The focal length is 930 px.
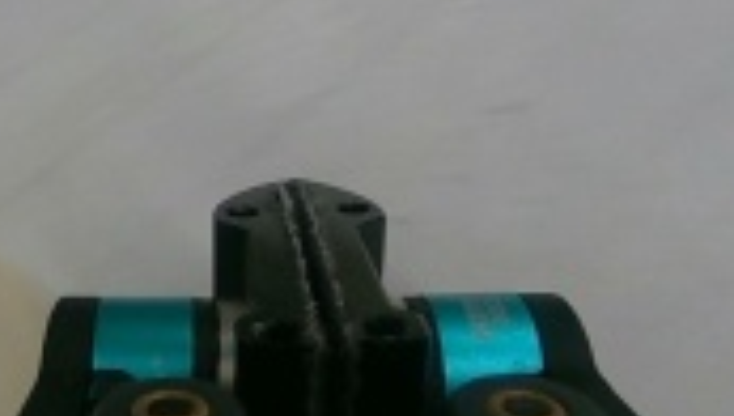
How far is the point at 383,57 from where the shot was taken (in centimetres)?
14.7

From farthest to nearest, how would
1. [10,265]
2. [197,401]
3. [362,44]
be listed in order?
[362,44]
[10,265]
[197,401]

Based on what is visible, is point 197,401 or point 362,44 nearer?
point 197,401

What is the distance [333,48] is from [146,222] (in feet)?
0.136

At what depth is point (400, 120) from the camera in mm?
141

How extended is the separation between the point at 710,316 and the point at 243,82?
7.3cm

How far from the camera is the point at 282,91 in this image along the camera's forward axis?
144mm

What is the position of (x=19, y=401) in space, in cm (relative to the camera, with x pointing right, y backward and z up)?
(-4.6, -11.5, -2.6)

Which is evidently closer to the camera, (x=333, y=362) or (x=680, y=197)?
(x=333, y=362)

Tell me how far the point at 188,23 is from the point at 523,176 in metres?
0.059

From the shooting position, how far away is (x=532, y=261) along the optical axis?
12.9 centimetres

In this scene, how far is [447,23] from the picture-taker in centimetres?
15.1

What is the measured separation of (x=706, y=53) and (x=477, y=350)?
8.5 centimetres

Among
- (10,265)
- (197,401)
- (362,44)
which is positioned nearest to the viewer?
(197,401)

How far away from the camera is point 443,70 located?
146mm

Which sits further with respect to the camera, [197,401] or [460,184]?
[460,184]

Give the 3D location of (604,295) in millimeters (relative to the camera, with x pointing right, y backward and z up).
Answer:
(30, -127, -11)

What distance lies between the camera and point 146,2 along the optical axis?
0.153 meters

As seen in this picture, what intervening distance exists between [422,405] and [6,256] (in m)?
0.076

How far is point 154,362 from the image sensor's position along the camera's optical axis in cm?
7.7

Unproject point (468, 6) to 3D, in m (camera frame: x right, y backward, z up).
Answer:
(0.015, -0.152, 0.032)

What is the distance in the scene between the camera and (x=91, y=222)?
131 millimetres
